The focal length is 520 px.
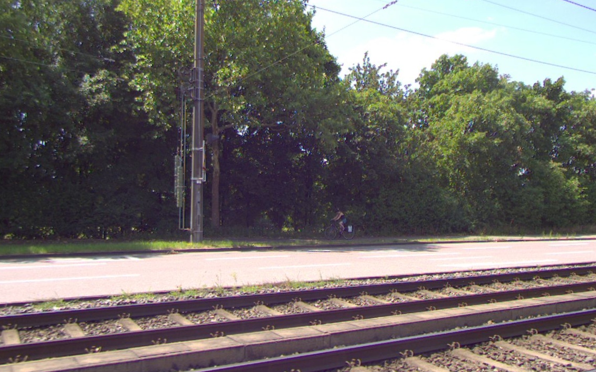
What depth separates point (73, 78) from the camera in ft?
82.3

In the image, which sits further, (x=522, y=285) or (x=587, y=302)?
(x=522, y=285)

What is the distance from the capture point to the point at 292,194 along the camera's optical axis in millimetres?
29048

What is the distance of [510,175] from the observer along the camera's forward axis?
1369 inches

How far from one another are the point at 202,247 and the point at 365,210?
13959 mm

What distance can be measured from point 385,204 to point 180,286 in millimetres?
24039

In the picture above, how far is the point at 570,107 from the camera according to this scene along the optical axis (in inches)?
1557

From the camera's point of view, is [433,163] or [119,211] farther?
[433,163]

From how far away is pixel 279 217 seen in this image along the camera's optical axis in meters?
32.8

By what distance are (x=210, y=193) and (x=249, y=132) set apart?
4684 mm

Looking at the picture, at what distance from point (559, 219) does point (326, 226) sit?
18.6 meters

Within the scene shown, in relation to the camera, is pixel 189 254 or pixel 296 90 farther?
pixel 296 90

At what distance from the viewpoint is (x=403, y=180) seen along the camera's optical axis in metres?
31.7

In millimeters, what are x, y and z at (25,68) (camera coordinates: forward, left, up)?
(22414, 12007, 4949)

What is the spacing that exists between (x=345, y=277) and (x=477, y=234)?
2030 centimetres

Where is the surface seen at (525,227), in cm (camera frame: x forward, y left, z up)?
(3482, -1487, -263)

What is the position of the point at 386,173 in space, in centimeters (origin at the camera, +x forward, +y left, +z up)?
(3140, -527, 69)

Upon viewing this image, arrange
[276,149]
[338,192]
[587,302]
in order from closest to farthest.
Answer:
1. [587,302]
2. [276,149]
3. [338,192]

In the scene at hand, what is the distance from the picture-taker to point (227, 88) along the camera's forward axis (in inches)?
940

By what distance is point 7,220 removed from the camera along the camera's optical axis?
24185 mm

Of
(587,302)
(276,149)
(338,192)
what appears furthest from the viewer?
(338,192)

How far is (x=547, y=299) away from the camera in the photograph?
7.61 meters

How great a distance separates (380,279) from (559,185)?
32.5 m
